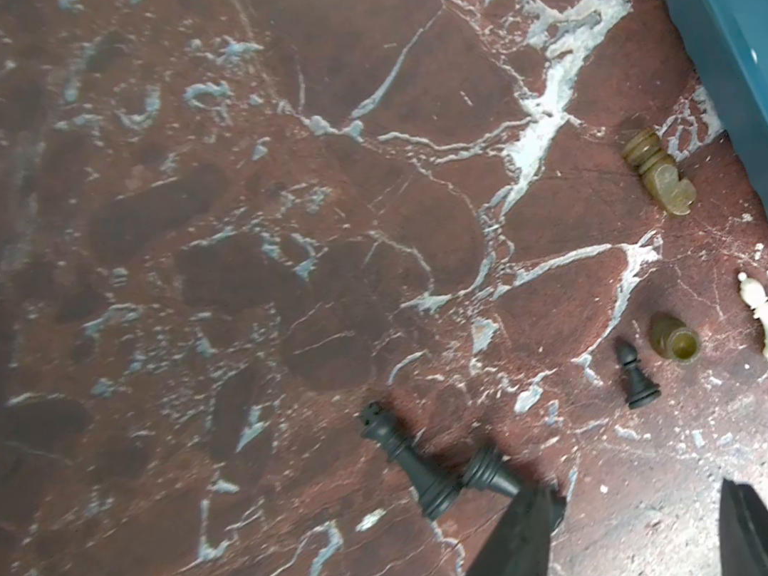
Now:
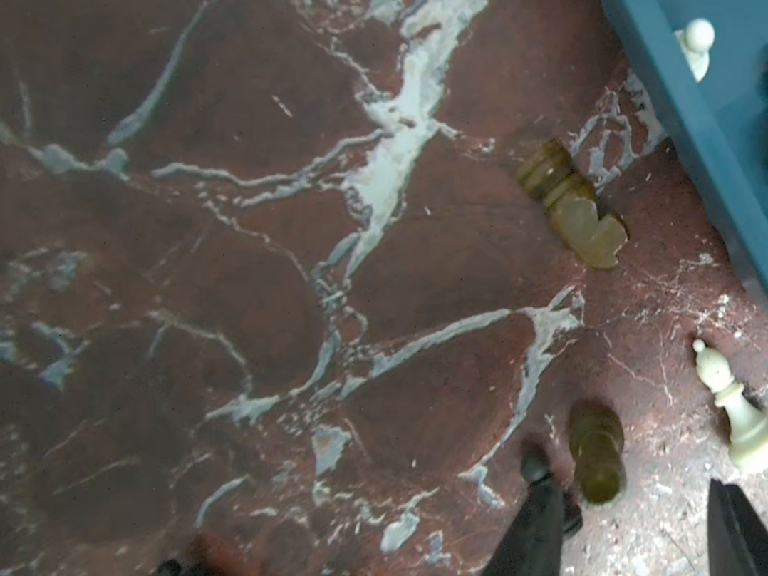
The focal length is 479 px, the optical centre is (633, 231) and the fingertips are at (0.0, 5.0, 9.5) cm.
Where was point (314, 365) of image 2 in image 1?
[476, 274]
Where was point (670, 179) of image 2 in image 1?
[723, 160]
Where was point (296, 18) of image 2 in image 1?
[478, 42]
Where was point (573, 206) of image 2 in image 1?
[662, 170]
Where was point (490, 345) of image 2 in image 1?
[597, 268]
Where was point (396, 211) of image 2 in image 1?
[537, 172]
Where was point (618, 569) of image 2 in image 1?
[682, 438]
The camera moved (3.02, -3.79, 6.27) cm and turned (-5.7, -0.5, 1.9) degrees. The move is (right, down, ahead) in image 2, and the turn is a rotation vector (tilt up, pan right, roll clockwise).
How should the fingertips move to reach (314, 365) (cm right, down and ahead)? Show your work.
In image 1: (476, 274)
Lens distortion: small
Corrected for the turn = (476, 274) rotated by (5.7, 0.5, -1.9) degrees = (482, 231)
Disparity in x = 482 - 314 = 168 px
Pixels from centre = 482 - 633 = -151 px
Depth = (focal length · move right - pixels from centre · move ahead) / disparity = (479 · 3.02 - (-151) · 6.27) / 168 = (1446.58 - (-946.77)) / 168 = 2393.35 / 168 = 14.2 cm
Right of the camera ≈ -9.4 cm
Down from the camera ≈ 3.7 cm
Offset = (right, down, depth) - fingertips = (-9.4, 3.7, 14.2) - (0.0, 5.0, 9.5) = (-9.4, -1.3, 4.7) cm
Between the fingers? no
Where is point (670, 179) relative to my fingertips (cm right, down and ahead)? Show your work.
In image 1: (723, 160)
Lens distortion: small
Corrected for the turn = (723, 160) rotated by (5.7, 0.5, -1.9) degrees = (726, 107)
Disparity in y = 107 - 179 = -72 px
Pixels from centre = 107 - 231 = -124 px
Depth = (focal length · move down - pixels from centre · move ahead) / disparity = (479 · (-3.79) - (-124) · 6.27) / (-72) = (-1815.41 - (-777.48)) / (-72) = -1037.93 / (-72) = 14.4 cm
Right of the camera = (x - centre x) · depth / focal length = (670 - 633) · 14.4 / 479 = 1.1 cm
Down from the camera = (y - centre y) · depth / focal length = (179 - 231) · 14.4 / 479 = -1.6 cm
Offset = (right, down, depth) - fingertips = (1.1, -1.6, 14.4) - (0.0, 5.0, 9.5) = (1.1, -6.6, 4.9) cm
Between the fingers? no
